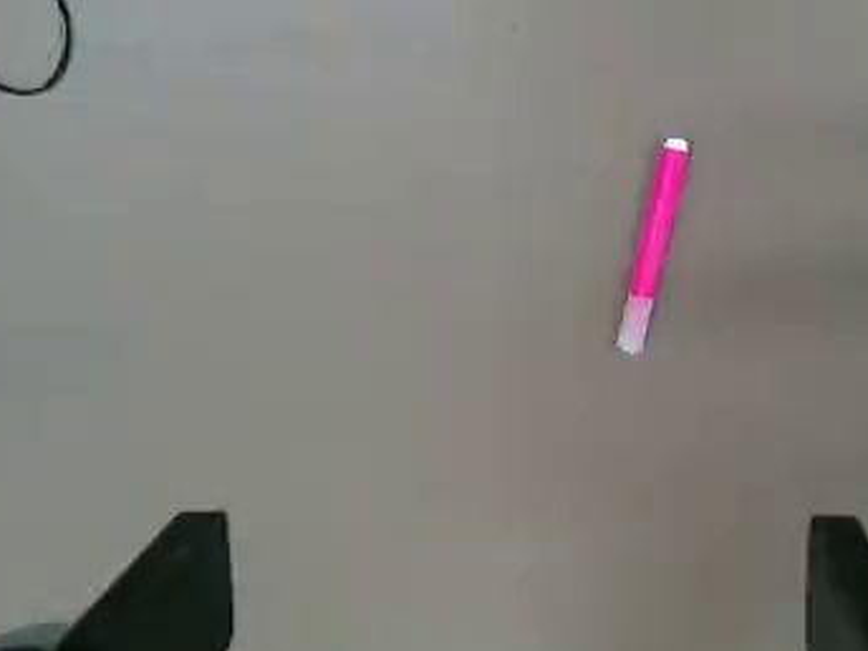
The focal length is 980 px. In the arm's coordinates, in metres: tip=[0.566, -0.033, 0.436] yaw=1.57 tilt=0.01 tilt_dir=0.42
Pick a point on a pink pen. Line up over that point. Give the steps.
Pink pen: pixel (677, 150)
Going straight down, the gripper lands at: (571, 197)
Offset right in the image ~ 0.061 m
Offset up in the image ~ 0.029 m
Image right, in the arm's axes = (cos(yaw), sin(yaw)) = (cos(1.57), sin(1.57)) = (0.001, 1.000)
Image up, in the arm's axes = (-sin(yaw), cos(yaw)) = (-1.000, 0.001)
Move = offset right * image right + offset up * image up = 0.061 * (0.001, 1.000) + 0.029 * (-1.000, 0.001) = (-0.029, 0.061) m
Goal = tip + move = (0.566, -0.033) + (-0.029, 0.061) = (0.537, 0.028) m
Length of the move = sqrt((-0.029)**2 + 0.061**2) = 0.068 m
Lined up already (within 0.02 m)? 0.068 >= 0.02, so no
